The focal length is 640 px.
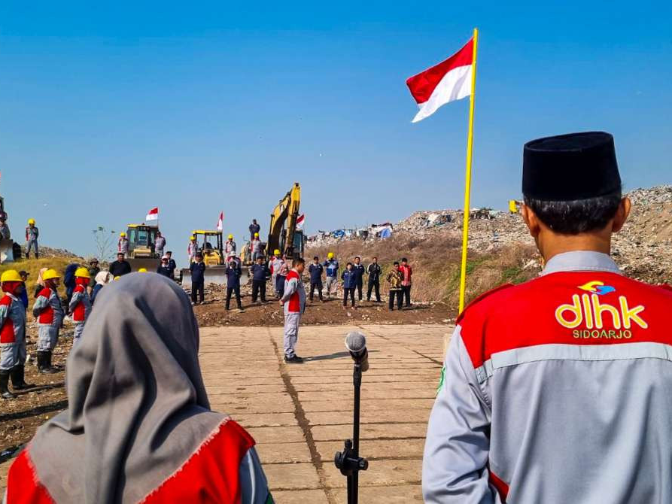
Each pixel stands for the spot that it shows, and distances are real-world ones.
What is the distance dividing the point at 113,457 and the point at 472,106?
21.3ft

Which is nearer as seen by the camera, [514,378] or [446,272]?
[514,378]

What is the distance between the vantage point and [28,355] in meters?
12.3

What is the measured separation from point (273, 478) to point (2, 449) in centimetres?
350

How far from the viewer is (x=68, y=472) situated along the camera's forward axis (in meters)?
1.61

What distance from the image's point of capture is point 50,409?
8486 mm

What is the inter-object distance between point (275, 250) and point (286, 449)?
791 inches

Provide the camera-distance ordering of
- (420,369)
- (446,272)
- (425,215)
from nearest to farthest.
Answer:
(420,369)
(446,272)
(425,215)

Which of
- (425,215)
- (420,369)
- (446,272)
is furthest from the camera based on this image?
(425,215)

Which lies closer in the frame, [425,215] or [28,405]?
[28,405]

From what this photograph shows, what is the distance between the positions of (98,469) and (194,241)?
26156mm

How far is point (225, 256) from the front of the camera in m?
28.6

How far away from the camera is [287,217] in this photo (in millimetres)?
27090

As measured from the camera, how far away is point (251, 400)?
7.98 m

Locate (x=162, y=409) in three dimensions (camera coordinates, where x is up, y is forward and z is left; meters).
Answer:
(-0.39, 1.57, 0.42)

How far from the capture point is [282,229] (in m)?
27.3

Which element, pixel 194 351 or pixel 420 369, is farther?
pixel 420 369

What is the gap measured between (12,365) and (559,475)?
887cm

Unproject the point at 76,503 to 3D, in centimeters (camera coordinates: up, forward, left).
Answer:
(-63, 160, 65)

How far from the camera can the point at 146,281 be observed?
1.73 meters

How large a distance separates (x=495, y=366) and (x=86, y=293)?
33.8 ft

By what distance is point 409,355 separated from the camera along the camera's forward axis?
11.9m

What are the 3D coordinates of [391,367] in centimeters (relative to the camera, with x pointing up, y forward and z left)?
(-187, 1044, -90)
